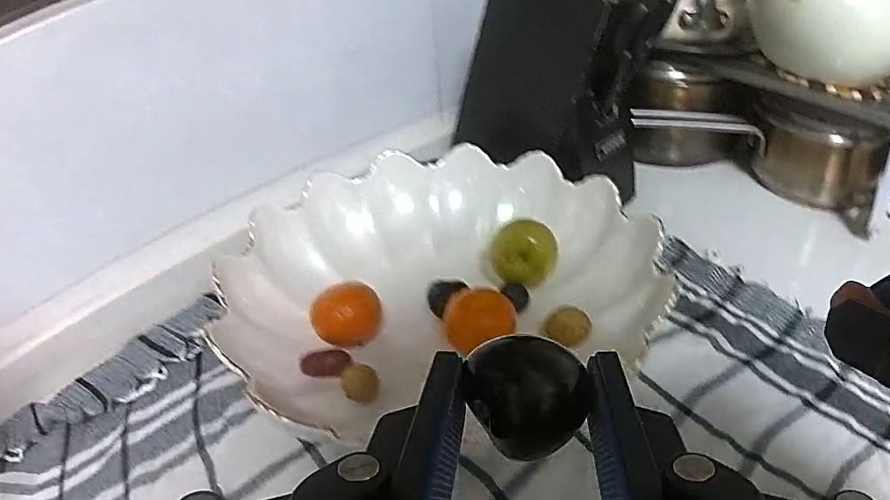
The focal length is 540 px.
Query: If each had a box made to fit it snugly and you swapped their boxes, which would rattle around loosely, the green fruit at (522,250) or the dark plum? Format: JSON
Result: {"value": "the dark plum"}
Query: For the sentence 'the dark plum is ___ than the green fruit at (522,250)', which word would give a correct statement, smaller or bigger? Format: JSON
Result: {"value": "smaller"}
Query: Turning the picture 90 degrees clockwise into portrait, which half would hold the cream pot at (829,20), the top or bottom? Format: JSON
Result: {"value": "bottom"}
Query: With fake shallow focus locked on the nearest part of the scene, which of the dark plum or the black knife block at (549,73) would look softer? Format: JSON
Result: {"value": "the black knife block"}
